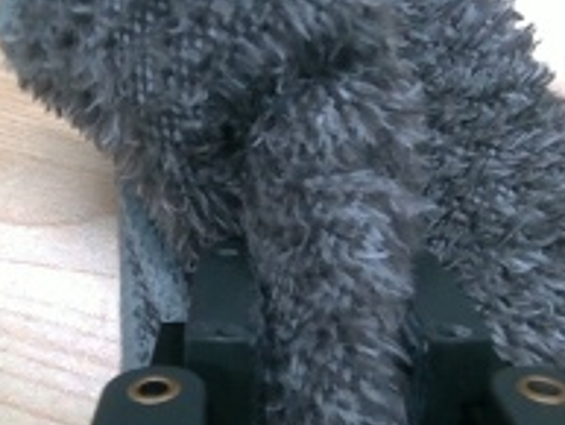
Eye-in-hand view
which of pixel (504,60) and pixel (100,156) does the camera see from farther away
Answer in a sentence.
Out of pixel (504,60) and pixel (100,156), the one further from the camera is pixel (100,156).
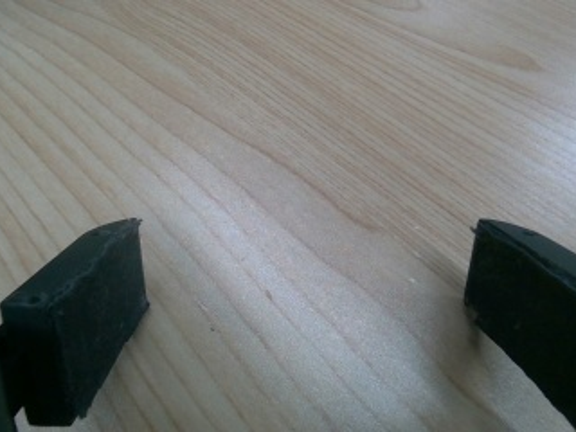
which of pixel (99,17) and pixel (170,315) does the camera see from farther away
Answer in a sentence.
Out of pixel (99,17) and pixel (170,315), the one further from the camera is pixel (99,17).
